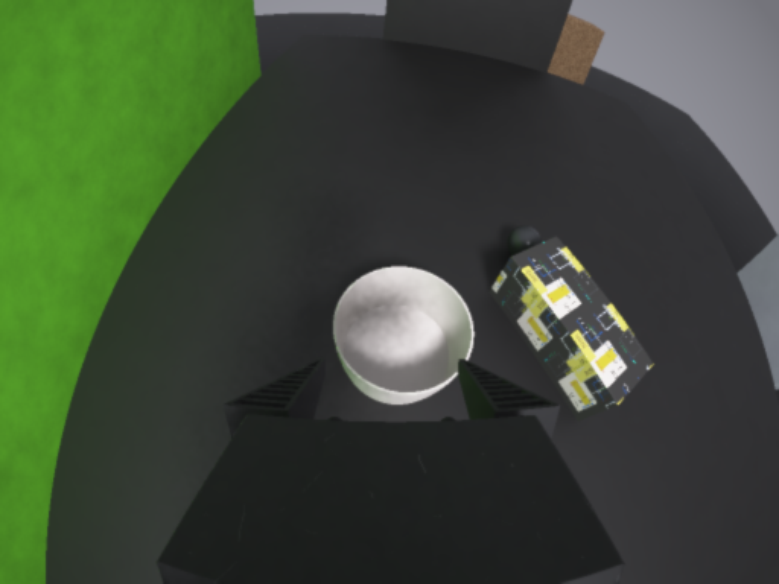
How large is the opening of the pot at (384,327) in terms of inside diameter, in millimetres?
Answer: 111 millimeters
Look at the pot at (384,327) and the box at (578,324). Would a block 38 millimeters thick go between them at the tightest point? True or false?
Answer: True
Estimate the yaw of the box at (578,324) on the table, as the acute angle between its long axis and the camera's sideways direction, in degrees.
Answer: 61°
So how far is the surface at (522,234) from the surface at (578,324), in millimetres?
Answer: 133 millimeters
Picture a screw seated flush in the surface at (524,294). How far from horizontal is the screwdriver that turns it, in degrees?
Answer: 0°
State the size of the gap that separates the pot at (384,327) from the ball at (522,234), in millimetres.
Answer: 129 millimeters
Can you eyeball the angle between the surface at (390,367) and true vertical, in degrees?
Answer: 90°
